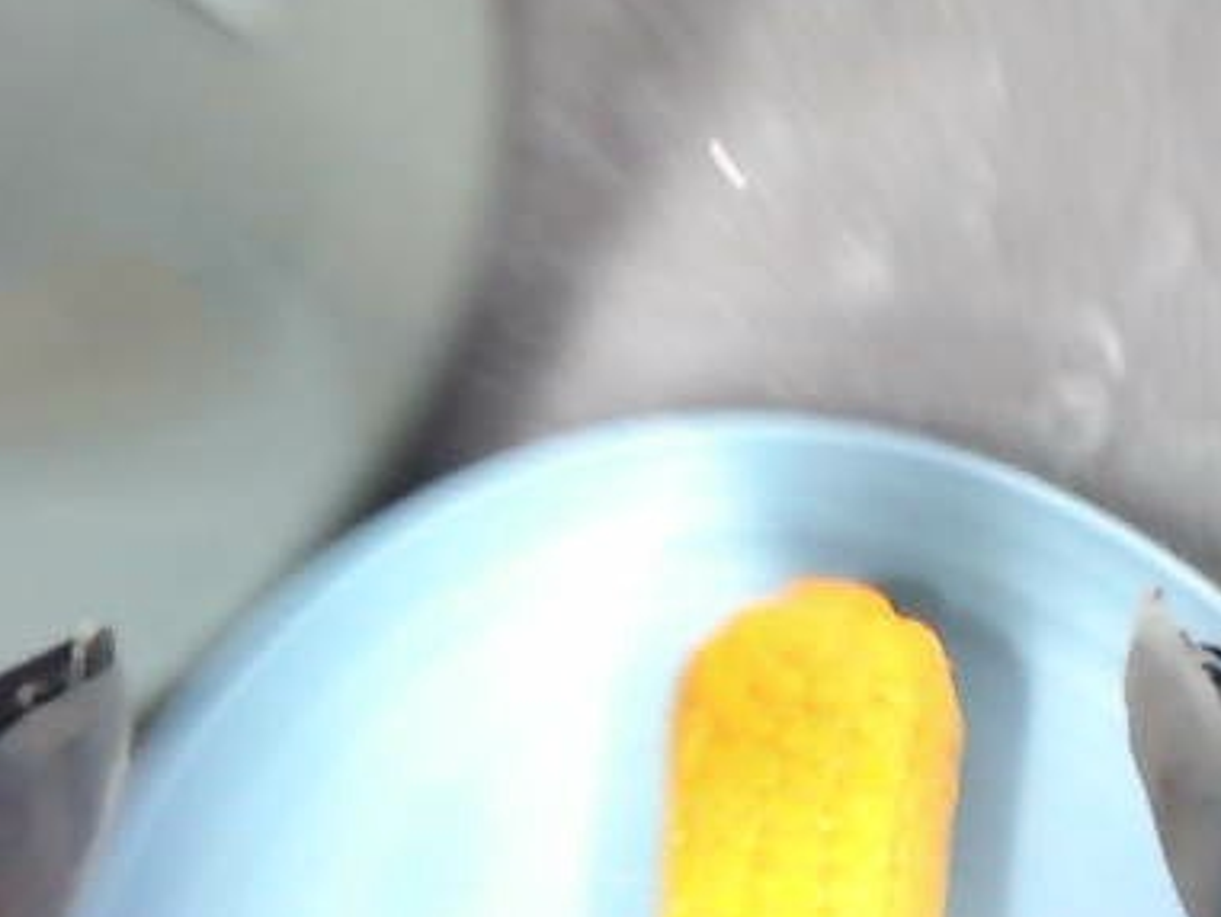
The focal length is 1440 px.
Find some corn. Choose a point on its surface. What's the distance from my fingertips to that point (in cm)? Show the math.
Where the fingertips would meet: pixel (636, 668), depth ~ 13.4 cm
Corn: pixel (815, 764), depth ~ 18.6 cm
Ahead = object depth - fingertip depth = 18.6 - 13.4 = 5.2 cm
Right of the fingertips ~ 2.3 cm
Down from the fingertips ~ 2.2 cm
Distance = sqrt(ahead**2 + right**2 + down**2) = sqrt(5.2**2 + 2.3**2 + 2.2**2) = 6.1 cm
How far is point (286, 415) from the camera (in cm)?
21.4
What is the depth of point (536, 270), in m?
0.279
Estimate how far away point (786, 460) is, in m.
0.224
